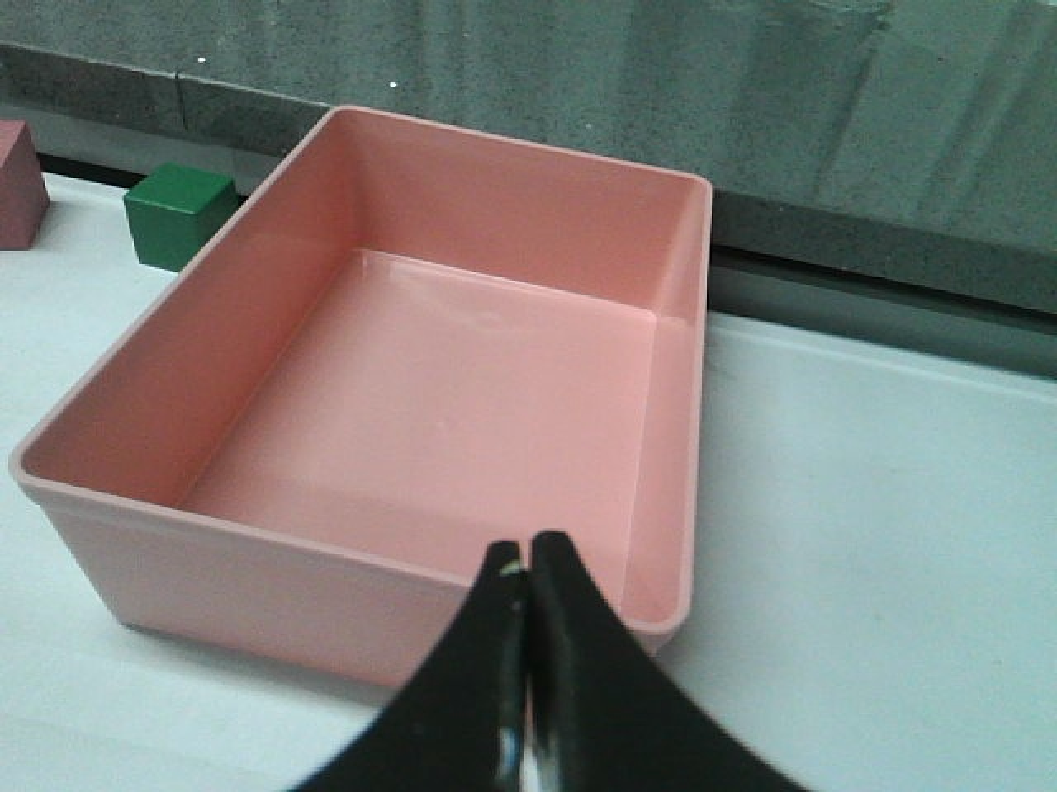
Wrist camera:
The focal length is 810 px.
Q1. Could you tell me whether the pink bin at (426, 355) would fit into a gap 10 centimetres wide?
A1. No.

